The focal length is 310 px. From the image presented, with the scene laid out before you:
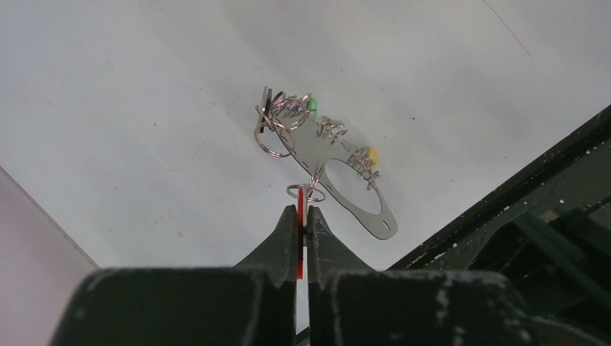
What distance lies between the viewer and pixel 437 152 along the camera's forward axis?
1.255ft

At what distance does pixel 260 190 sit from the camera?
441 millimetres

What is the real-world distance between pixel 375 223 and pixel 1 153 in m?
0.626

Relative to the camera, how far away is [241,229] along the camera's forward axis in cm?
46.1

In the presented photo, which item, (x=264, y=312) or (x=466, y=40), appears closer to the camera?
(x=264, y=312)

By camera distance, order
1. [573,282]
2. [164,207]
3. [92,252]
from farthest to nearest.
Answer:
1. [92,252]
2. [164,207]
3. [573,282]

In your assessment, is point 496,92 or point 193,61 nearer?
point 496,92

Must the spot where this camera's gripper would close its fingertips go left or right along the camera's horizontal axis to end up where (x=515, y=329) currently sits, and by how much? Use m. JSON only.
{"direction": "right", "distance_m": 0.023}

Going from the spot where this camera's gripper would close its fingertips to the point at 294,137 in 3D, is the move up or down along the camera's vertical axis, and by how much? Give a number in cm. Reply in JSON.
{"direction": "up", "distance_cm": 6.7}

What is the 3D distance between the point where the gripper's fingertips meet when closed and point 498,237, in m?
0.117

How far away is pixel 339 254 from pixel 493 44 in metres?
0.367

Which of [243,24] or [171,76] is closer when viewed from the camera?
[243,24]

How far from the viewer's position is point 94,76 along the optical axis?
1.494 ft

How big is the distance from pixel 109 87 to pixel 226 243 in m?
0.289

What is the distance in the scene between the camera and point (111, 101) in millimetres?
458

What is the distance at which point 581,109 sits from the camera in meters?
0.344

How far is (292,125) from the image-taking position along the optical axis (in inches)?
15.98

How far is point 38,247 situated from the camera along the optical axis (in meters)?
0.547

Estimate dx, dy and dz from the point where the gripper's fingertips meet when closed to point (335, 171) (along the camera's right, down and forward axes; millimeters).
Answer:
(38, -21, 264)

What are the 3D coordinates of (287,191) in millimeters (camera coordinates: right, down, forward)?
(-26, 23, 406)

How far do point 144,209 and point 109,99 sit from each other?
17.4cm

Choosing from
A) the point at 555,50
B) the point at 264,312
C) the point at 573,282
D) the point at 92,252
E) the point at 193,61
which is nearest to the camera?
the point at 264,312

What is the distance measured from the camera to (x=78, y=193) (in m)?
0.507

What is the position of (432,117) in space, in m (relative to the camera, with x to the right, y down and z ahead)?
(0.151, -0.068, 0.375)

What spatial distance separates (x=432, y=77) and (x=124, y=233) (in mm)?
516

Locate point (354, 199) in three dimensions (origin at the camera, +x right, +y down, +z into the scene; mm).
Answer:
(63, 35, 416)

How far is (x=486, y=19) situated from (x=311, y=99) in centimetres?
21.6
